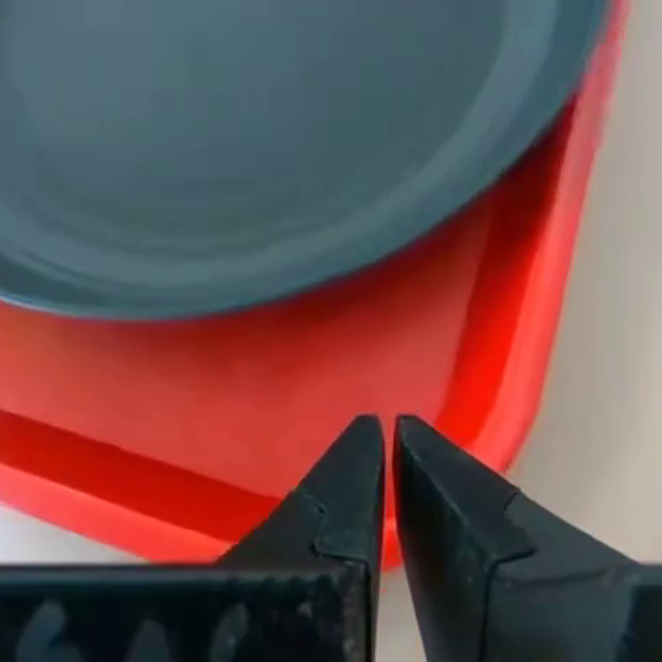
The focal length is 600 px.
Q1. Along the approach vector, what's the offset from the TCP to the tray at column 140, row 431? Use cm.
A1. About 5.9 cm.

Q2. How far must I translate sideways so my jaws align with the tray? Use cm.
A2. Best guess: 6.7 cm to the left.

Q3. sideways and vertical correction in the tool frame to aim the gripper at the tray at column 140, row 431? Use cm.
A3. It's 6.7 cm to the left and 3.0 cm down in the gripper's frame.

